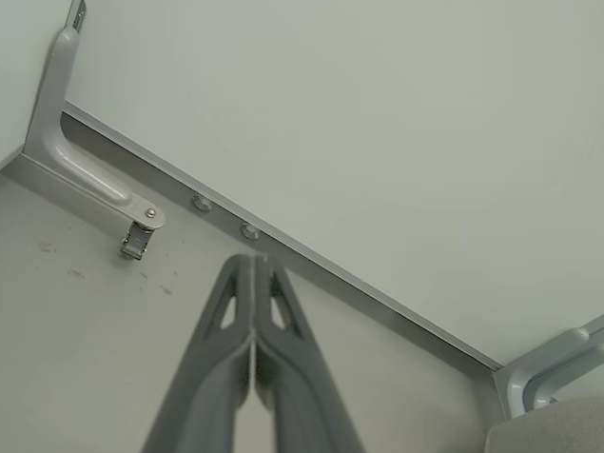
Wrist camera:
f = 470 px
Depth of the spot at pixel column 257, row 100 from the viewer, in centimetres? Approx. 65.1 cm
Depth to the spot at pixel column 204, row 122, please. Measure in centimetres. Approx. 67.4 cm
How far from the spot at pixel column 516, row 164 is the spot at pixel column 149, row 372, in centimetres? Approx. 56.8 cm
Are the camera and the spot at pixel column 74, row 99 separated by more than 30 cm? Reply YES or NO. YES
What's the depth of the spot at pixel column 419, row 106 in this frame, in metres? Approx. 0.644 m
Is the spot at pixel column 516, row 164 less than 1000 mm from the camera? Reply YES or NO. YES
